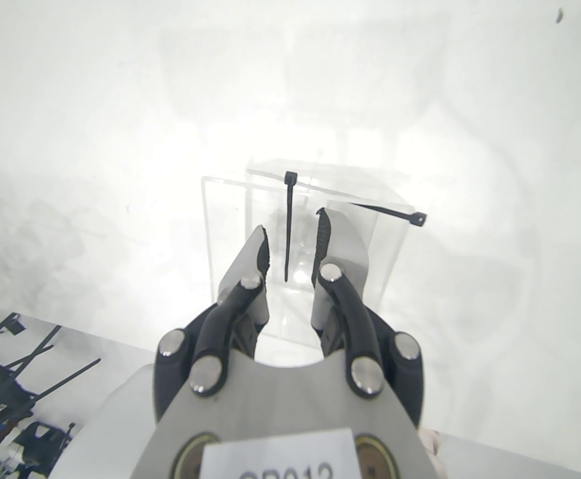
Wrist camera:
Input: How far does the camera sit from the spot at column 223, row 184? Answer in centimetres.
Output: 13.9
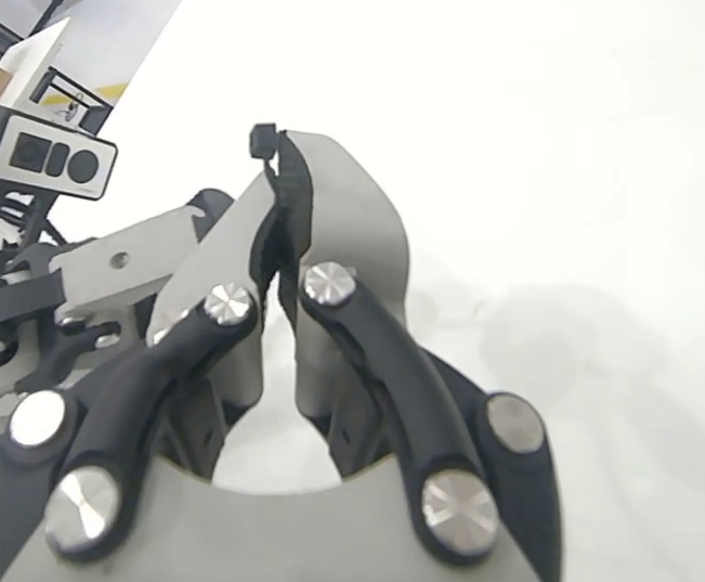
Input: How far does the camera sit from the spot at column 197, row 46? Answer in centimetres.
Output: 49.8
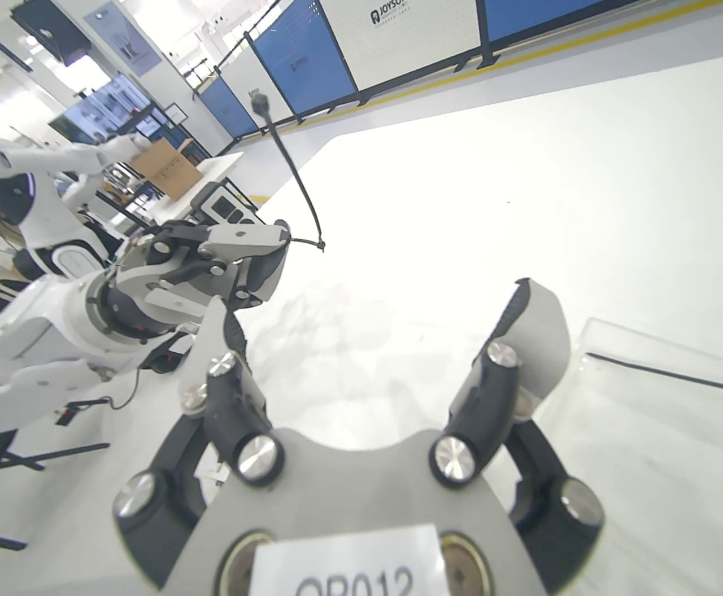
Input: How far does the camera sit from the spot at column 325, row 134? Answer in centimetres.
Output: 277.2
